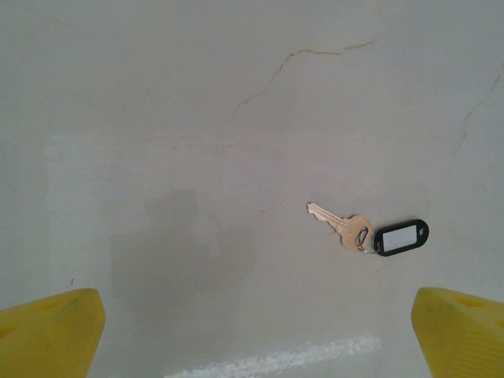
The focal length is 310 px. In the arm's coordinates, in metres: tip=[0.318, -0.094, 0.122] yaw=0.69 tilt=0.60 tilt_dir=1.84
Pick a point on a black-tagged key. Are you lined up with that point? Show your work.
Black-tagged key: pixel (394, 239)
Where the gripper would land if lowered straight down: (212, 259)
Gap right in the image ~ 0.133 m
Gap up in the image ~ 0.007 m
Image right, in the arm's axes = (cos(yaw), sin(yaw)) = (cos(0.69), sin(0.69)) = (0.771, 0.637)
Image up, in the arm's axes = (-sin(yaw), cos(yaw)) = (-0.637, 0.771)
Move = gap right * image right + gap up * image up = 0.133 * (0.771, 0.637) + 0.007 * (-0.637, 0.771) = (0.098, 0.090) m
New position = tip + move = (0.318, -0.094) + (0.098, 0.090) = (0.416, -0.004) m
Distance to move = sqrt(0.098**2 + 0.090**2) = 0.133 m
Lined up (within 0.02 m)? 0.133 >= 0.02, so no
